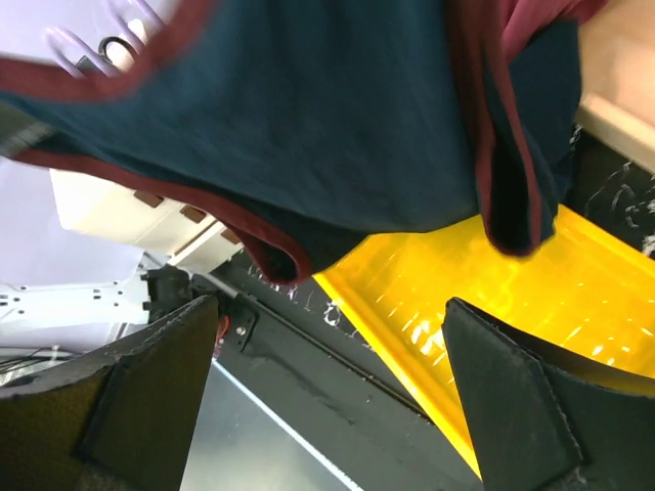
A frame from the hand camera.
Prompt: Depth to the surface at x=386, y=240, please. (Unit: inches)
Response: Looks like 22.0in.

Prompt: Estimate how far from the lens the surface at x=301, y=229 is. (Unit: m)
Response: That's 0.348m.

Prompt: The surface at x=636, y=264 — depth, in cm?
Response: It's roughly 34.4cm from the lens.

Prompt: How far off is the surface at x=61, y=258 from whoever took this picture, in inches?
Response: About 31.6in.

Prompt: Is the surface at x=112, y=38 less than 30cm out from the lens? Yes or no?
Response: No.

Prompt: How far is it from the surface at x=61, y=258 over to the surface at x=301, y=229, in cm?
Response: ~69.1cm

